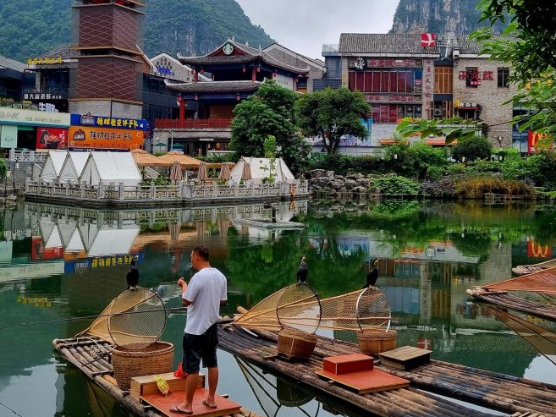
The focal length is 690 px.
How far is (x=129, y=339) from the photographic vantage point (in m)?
7.06

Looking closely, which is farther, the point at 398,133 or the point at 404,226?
the point at 404,226

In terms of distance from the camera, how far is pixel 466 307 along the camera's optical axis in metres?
11.6

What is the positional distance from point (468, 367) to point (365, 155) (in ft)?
122

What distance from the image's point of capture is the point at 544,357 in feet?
28.9

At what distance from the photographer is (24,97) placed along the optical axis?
49.0m

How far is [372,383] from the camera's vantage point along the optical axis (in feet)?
21.1

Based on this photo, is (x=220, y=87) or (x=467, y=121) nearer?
(x=467, y=121)

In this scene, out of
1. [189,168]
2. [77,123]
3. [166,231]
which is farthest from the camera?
[77,123]

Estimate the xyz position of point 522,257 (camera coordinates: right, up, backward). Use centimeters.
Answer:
(630, -125, -1787)

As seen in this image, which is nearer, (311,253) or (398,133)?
(398,133)

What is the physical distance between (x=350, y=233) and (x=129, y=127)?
24.3 meters

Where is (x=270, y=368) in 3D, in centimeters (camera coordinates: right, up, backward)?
(-8, -166, -742)

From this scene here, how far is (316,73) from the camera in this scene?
167ft

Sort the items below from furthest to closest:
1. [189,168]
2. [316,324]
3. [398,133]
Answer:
[189,168] > [316,324] > [398,133]

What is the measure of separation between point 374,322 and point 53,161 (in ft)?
82.0

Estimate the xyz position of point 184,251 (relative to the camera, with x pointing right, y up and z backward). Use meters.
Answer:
(-2.31, -1.05, -17.34)

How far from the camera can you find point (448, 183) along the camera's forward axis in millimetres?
38623

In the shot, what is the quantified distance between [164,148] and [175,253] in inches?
1167

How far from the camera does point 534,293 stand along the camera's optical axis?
41.4 feet

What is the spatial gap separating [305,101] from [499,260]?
79.9ft

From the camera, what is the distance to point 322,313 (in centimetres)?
775

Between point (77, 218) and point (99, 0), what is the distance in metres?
23.4
